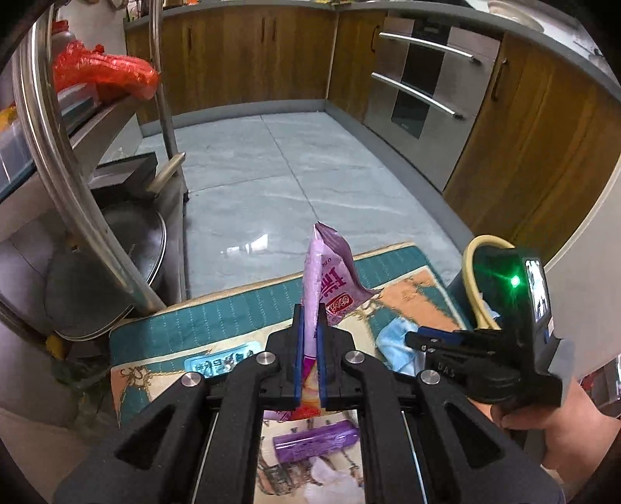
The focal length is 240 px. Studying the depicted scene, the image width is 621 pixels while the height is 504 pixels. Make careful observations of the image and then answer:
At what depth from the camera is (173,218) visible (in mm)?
545

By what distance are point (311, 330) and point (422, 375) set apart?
0.050 metres

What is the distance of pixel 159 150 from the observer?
100.0cm

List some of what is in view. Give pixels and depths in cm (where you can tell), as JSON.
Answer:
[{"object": "purple roll", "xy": [314, 442], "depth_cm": 18.1}, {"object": "quilted mat", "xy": [217, 317], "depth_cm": 28.0}, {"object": "pink-purple snack wrapper", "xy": [328, 271], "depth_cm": 12.0}, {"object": "grey tiled floor", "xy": [280, 174], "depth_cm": 89.0}, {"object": "steel kitchen cart", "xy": [70, 163]}, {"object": "red bag", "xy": [104, 73]}]

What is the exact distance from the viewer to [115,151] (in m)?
0.733

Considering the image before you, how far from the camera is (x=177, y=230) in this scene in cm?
52.6

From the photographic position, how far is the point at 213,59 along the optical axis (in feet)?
2.992

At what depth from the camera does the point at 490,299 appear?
0.462 m

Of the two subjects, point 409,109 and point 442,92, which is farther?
point 409,109

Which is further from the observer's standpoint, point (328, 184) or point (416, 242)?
point (328, 184)

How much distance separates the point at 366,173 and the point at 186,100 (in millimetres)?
1115

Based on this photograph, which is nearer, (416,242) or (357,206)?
(416,242)

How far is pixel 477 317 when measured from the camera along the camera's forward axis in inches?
11.28

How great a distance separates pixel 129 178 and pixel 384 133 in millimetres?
1000

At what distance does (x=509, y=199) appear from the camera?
18.86 inches

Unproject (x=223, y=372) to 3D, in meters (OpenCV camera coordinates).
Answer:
(-0.094, 0.132, 0.232)

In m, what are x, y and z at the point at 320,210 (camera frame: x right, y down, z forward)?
(0.042, -0.144, 0.779)

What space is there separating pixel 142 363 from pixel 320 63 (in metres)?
1.624
